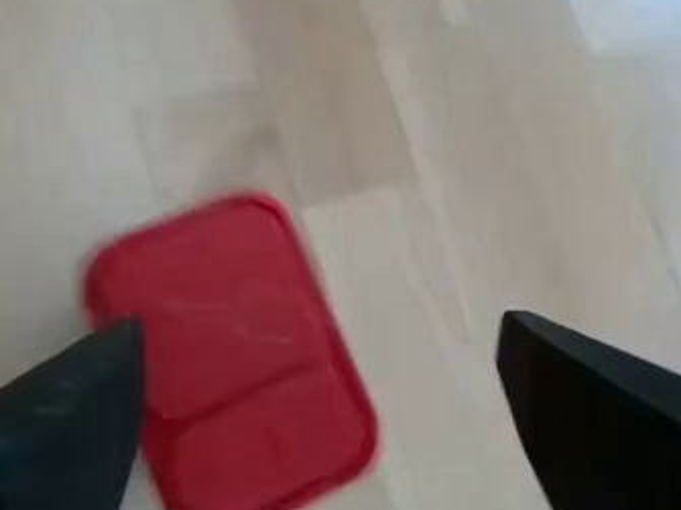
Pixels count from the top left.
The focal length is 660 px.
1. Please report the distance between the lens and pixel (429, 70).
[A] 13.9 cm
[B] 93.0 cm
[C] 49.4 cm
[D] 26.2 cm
[D] 26.2 cm
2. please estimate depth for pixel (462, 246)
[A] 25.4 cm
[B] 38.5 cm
[A] 25.4 cm
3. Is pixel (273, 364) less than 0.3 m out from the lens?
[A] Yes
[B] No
[A] Yes
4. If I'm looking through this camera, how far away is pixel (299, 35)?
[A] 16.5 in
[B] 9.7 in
[B] 9.7 in
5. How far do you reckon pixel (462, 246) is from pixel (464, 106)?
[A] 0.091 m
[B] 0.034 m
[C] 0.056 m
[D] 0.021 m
[C] 0.056 m
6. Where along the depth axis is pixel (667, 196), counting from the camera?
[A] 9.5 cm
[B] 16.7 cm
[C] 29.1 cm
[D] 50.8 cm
[C] 29.1 cm
